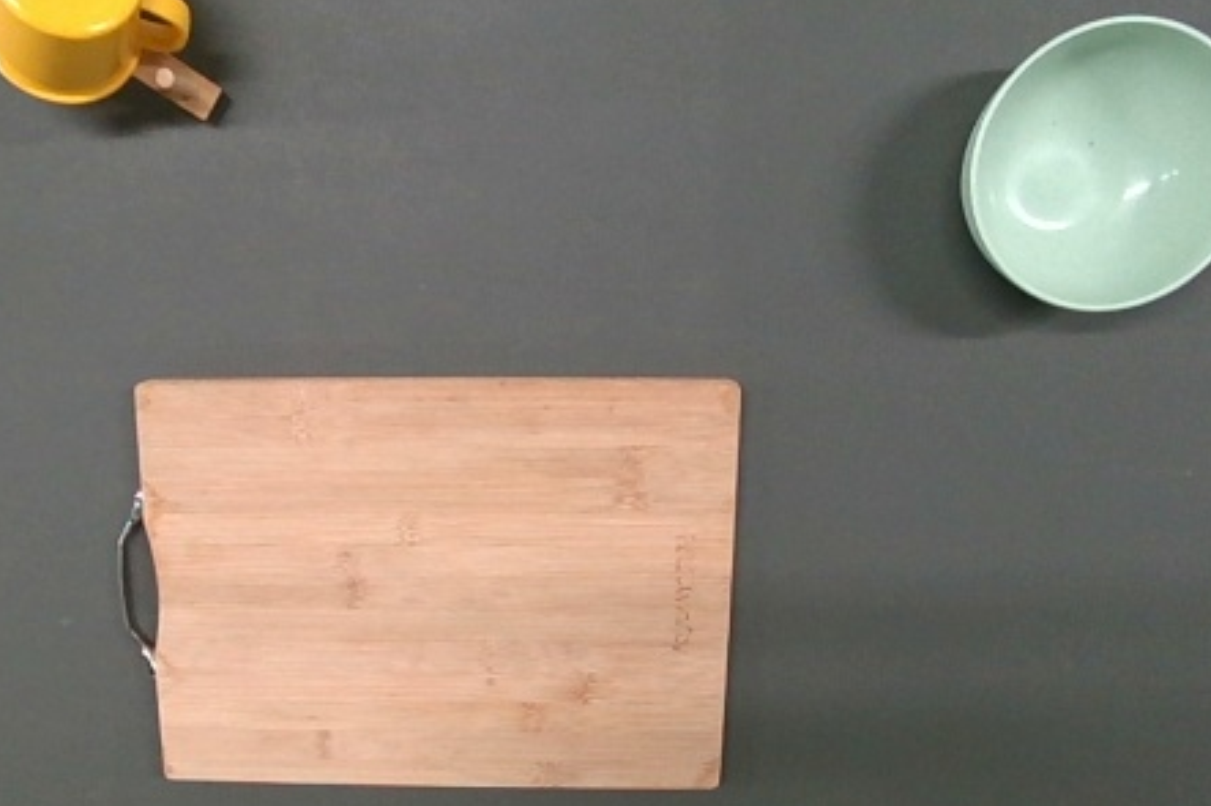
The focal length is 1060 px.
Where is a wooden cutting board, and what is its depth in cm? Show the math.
Pixel: (433, 583)
Opposite edges: (157, 584), (731, 584)
Span in the image = 731 - 157 = 574 px
Actual span ≈ 32.7 cm
Distance from the camera = focal length * actual span / span in the image = 1060 * 32.7 / 574 = 60.4 cm
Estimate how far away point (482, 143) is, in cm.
56.0
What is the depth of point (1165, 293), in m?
0.560
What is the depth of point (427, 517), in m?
0.593
